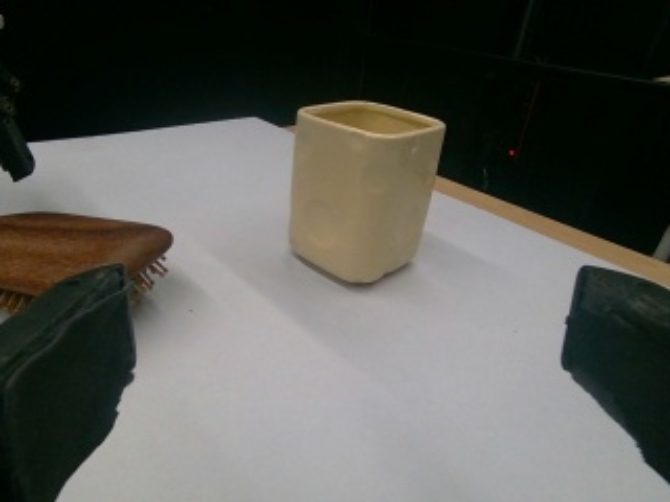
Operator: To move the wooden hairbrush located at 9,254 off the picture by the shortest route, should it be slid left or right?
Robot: left
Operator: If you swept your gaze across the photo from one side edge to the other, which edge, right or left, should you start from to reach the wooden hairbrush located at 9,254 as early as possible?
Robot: left
